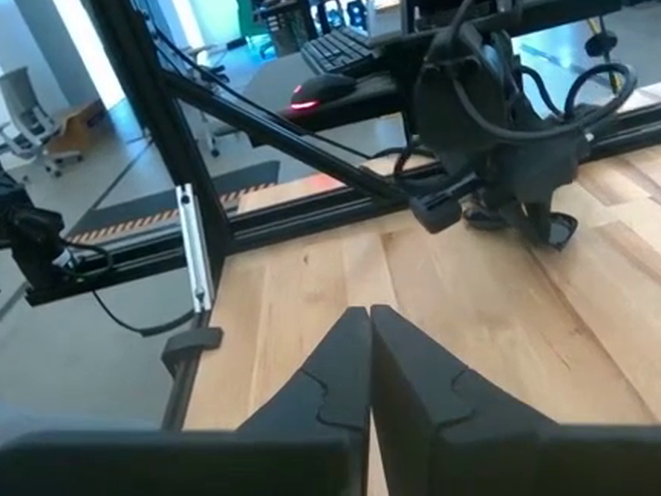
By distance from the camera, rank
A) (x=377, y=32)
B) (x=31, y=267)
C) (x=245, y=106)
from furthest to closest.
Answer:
(x=377, y=32)
(x=31, y=267)
(x=245, y=106)

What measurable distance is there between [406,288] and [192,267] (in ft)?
0.78

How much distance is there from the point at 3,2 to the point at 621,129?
511.3 cm

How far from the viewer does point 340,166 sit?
1.926 feet

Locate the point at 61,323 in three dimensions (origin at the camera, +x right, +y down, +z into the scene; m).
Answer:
(-1.177, 0.331, 2.153)

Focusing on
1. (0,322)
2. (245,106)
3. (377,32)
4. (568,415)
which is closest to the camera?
(568,415)

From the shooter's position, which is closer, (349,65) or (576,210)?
(576,210)

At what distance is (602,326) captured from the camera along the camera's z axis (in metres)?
0.38

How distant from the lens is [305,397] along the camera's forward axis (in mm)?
66

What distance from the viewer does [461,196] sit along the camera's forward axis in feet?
1.37

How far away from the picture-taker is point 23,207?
1.943 feet

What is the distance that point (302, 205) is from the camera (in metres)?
0.65

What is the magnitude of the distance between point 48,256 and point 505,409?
0.68m

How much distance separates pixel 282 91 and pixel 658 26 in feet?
12.14

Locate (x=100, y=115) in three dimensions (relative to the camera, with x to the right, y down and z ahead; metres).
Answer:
(-2.290, -1.317, 4.867)

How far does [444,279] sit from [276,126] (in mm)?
259

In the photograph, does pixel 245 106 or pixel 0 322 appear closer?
pixel 245 106

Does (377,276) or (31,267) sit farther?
(31,267)

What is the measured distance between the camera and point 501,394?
0.224 ft

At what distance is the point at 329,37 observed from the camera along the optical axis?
4.010ft

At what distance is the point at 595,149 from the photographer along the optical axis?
586 mm

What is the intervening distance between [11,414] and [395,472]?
2.195ft

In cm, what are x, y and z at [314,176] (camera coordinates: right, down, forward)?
(-2.4, -10.6, 73.6)
